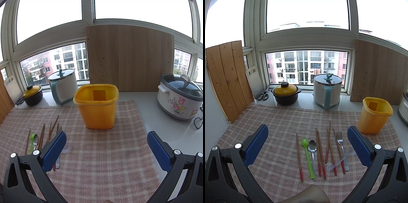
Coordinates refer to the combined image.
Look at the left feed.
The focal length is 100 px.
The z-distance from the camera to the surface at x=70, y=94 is 21 inches.
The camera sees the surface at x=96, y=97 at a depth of 15 inches.
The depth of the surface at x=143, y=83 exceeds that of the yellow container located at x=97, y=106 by 11 inches.
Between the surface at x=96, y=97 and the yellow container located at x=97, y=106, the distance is 5 inches.
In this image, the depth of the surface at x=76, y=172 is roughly 9 inches.
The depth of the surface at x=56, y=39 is 18 inches.
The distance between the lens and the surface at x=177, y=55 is 21 inches.
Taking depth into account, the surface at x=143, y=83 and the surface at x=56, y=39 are 24 inches apart.
